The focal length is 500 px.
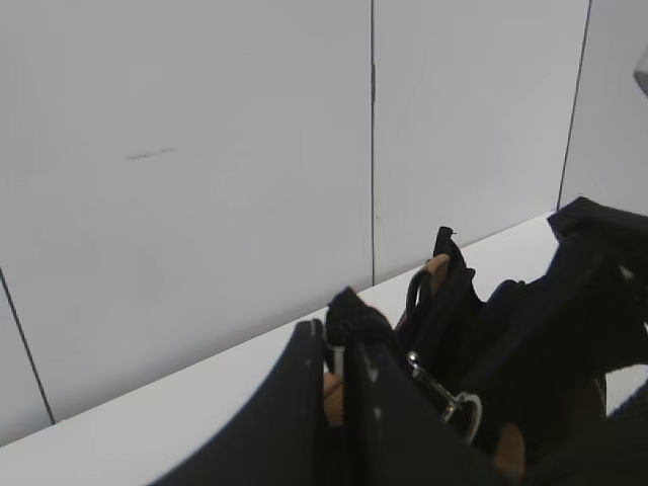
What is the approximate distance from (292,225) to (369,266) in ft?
0.459

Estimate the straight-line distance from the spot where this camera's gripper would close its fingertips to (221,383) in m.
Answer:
0.403

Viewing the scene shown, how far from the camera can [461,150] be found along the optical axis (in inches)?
25.78

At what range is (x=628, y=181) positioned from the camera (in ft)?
2.499

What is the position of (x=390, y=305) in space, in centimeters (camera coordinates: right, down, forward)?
(8.0, 9.5, 59.9)

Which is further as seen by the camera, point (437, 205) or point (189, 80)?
point (437, 205)

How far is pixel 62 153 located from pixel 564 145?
0.698m

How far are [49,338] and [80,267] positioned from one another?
70 mm

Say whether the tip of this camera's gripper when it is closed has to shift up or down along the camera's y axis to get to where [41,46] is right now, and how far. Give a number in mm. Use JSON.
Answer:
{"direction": "up", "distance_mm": 164}

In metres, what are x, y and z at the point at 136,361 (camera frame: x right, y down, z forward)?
(-0.187, 0.135, 0.499)

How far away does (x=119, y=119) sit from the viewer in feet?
1.358

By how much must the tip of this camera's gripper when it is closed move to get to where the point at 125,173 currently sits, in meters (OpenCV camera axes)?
(-0.174, -0.077, 0.311)

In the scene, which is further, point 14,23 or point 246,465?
point 14,23

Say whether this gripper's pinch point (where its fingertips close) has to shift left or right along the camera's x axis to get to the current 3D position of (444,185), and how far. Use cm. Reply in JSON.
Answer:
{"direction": "right", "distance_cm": 15.8}

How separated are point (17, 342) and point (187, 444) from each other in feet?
0.556

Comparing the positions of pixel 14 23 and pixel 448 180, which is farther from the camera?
pixel 448 180

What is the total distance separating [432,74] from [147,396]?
1.514 feet

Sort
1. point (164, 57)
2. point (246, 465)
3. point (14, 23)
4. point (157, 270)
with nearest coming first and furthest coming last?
point (246, 465)
point (14, 23)
point (164, 57)
point (157, 270)

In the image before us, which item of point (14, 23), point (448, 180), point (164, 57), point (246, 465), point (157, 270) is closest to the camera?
point (246, 465)

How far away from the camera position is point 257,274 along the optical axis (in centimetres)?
54.5

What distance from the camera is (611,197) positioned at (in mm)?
782

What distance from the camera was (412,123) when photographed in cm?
59.2

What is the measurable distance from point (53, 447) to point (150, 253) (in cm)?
18.1

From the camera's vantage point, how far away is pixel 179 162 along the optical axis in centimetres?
45.4

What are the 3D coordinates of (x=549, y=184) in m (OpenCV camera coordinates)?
(0.357, -0.066, 0.795)

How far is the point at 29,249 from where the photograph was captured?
41.1 cm

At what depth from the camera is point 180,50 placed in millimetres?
421
